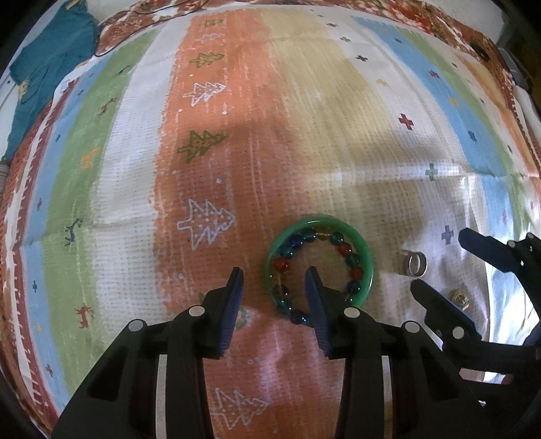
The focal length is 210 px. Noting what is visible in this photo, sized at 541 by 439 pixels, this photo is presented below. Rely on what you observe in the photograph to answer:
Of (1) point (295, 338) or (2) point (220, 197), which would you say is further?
(2) point (220, 197)

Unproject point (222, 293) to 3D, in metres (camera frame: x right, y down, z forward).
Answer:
(-0.024, 0.033, 0.089)

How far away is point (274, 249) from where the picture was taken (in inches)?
5.16

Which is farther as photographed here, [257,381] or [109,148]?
[109,148]

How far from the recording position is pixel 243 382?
0.107m

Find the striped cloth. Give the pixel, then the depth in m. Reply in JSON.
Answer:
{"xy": [236, 152], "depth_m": 0.148}

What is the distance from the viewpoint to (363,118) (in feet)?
0.508

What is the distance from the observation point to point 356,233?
0.433 feet

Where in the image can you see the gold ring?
[460, 298]

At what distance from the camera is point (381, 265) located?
0.423 feet

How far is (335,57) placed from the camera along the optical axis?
181 millimetres

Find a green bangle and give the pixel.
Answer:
[366,256]

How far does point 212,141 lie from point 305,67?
0.433ft

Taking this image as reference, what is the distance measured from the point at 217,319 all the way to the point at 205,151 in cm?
12.4

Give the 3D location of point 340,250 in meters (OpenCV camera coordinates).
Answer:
(0.044, 0.018, 0.132)

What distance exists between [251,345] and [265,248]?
6.5cm

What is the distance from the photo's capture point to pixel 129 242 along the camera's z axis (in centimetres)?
13.0

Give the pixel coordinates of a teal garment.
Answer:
[44,68]

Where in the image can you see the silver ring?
[415,265]

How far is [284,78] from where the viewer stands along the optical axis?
16.9 cm

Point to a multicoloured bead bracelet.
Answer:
(348,252)

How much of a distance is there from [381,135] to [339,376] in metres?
0.192

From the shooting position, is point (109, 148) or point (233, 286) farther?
point (109, 148)
